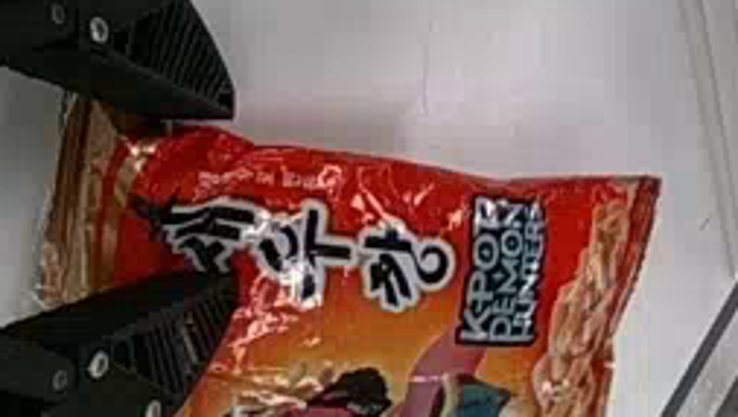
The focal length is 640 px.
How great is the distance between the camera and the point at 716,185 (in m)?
0.497

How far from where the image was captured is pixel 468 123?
29.4 centimetres

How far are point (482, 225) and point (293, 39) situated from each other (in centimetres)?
9.4

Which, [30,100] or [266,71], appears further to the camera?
[266,71]

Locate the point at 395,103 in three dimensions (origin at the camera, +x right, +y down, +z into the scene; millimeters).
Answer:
(11, -44, 263)

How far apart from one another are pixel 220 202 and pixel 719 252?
0.508 m

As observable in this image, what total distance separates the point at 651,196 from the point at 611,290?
4.3 cm

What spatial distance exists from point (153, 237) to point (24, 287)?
45mm

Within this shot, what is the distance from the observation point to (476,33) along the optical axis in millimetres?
279

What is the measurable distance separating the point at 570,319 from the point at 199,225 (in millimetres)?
139

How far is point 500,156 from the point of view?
1.035ft

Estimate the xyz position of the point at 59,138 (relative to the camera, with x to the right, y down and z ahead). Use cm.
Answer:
(-9.0, -2.1, 19.5)

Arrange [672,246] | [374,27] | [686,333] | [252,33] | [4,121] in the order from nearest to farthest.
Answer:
[4,121]
[252,33]
[374,27]
[672,246]
[686,333]

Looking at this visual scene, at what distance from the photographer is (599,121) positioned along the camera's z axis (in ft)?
1.190

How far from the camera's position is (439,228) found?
20.9 centimetres

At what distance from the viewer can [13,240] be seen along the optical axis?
196 mm

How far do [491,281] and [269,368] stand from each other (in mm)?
79

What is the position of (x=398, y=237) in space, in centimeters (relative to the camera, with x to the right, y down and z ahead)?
(1.0, 0.9, 20.6)

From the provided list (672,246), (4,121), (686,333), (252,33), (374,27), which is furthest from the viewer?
(686,333)

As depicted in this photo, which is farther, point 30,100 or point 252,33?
point 252,33

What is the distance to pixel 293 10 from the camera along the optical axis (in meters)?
0.223

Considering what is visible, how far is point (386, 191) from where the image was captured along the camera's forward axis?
0.202 meters
